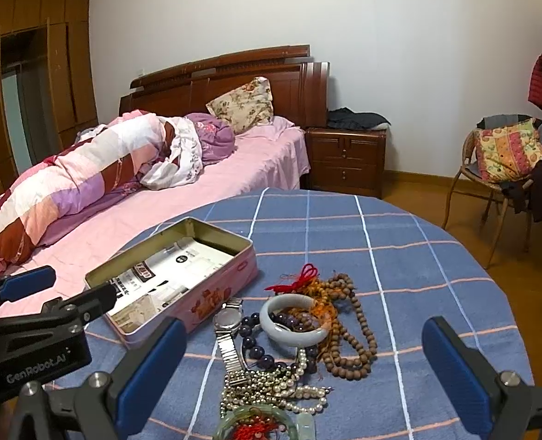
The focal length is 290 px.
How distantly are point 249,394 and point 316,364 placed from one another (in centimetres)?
7.1

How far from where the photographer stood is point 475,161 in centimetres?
123.2

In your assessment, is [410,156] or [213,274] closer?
[213,274]

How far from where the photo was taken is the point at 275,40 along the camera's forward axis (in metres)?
1.90

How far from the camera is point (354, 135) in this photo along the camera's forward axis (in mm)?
1713

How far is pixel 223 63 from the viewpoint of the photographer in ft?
6.53

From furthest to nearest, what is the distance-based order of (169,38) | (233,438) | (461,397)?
1. (169,38)
2. (233,438)
3. (461,397)

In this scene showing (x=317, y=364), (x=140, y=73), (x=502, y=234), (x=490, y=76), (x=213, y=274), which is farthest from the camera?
(x=140, y=73)

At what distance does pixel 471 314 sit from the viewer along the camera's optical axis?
24.5 centimetres

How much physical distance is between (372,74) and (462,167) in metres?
1.03

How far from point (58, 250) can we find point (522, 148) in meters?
2.04

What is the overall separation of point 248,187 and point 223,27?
5.660 ft

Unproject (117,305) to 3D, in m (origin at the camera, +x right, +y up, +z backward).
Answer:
(-0.208, -0.109, -0.326)

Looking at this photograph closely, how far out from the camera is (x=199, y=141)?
1.32m

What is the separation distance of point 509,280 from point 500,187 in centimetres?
46.9

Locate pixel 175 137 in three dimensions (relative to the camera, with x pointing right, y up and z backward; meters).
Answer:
(-0.462, 0.399, -1.274)

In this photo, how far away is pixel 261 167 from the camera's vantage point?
50.92 inches

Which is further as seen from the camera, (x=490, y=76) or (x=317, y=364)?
(x=490, y=76)

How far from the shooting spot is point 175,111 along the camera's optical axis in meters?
2.21

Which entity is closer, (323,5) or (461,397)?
(461,397)

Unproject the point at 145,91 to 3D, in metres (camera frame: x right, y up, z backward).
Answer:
(-1.209, 1.222, -2.311)

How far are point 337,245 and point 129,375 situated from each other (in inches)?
14.46

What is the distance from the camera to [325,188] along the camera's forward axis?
6.404 feet
